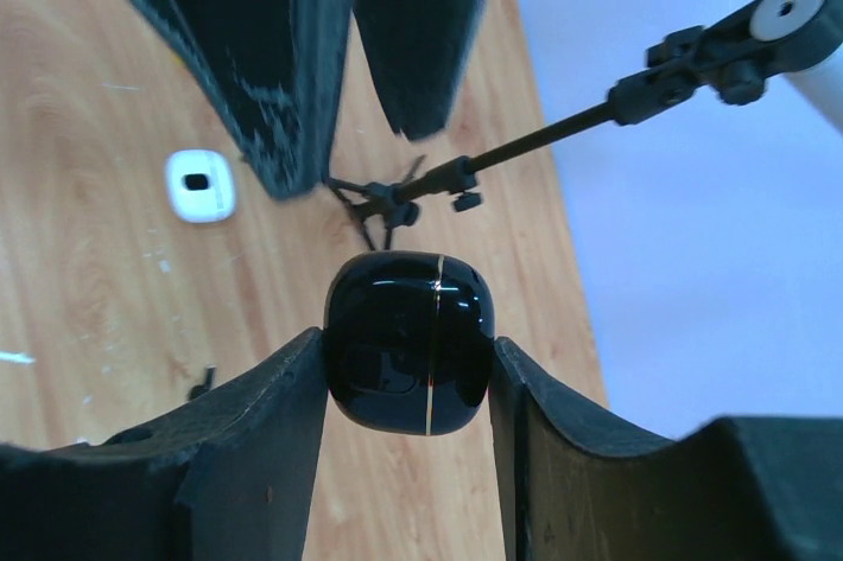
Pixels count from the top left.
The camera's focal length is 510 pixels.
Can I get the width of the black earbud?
~4.3 cm.
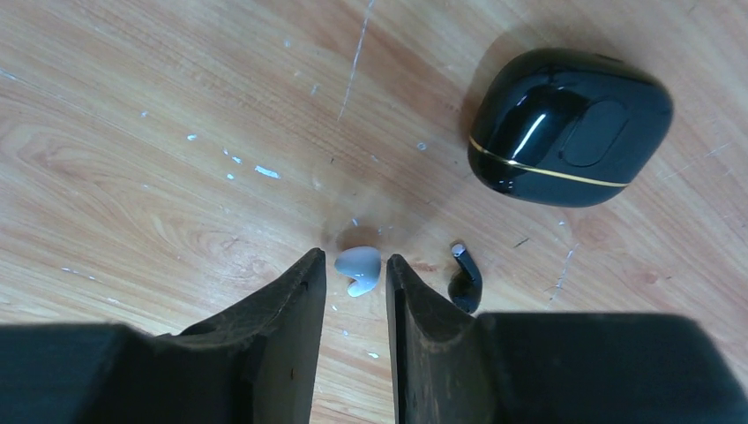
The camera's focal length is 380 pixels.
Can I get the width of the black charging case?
~5.2 cm.
